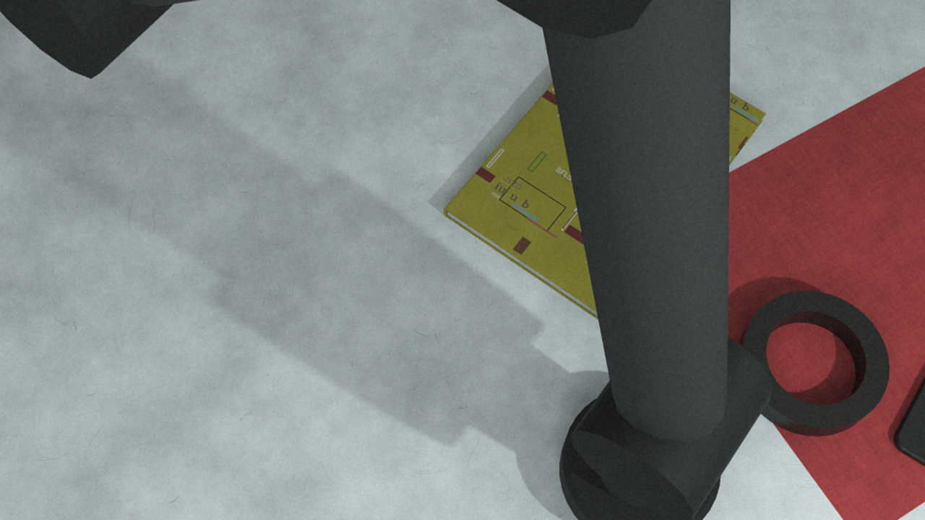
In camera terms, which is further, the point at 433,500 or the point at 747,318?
the point at 747,318

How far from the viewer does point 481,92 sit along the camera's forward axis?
3.083 ft

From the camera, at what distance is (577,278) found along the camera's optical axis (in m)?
0.85

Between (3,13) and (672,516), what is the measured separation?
469 millimetres

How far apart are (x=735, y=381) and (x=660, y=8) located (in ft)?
1.14

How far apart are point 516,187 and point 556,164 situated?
0.04 metres

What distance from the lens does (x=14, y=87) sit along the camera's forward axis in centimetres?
93.9

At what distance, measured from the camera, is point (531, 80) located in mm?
945

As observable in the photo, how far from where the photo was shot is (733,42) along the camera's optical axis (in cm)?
96.4

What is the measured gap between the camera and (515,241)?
864 millimetres

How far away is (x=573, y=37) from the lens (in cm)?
35.8

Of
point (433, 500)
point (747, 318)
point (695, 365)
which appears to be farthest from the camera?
point (747, 318)

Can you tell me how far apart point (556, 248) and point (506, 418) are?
147 mm

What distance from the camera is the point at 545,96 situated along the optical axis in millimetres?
924

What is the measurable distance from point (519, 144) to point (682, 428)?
1.210 feet

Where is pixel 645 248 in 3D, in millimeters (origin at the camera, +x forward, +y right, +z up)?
(449, 78, 5)

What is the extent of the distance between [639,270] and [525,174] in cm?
43.4

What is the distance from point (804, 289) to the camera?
86.1cm

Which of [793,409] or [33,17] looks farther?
[793,409]

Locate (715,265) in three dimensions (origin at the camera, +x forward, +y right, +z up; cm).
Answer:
(48.1, 11.5, -0.2)

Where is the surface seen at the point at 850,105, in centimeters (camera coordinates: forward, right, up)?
(93.6, 34.3, 13.7)

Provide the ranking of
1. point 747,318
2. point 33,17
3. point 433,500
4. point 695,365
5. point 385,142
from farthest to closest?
point 385,142
point 747,318
point 433,500
point 695,365
point 33,17
